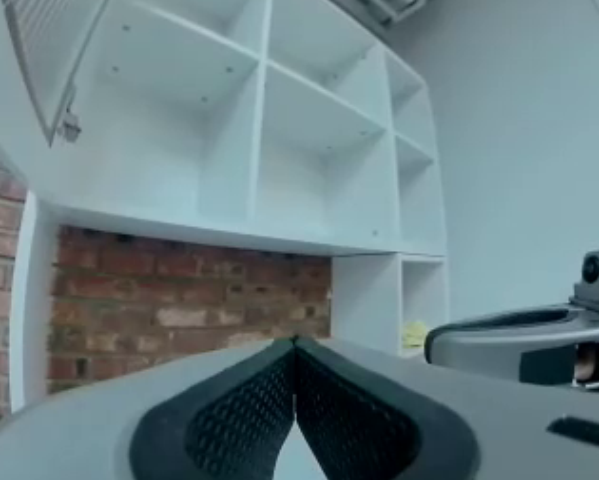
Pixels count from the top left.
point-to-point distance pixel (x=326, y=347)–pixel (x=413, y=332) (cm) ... 74.5
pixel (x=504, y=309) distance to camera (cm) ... 95.0
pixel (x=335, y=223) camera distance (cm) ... 82.7
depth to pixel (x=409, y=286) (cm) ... 93.2
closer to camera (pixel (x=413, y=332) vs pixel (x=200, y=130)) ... pixel (x=200, y=130)
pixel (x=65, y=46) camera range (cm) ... 17.5
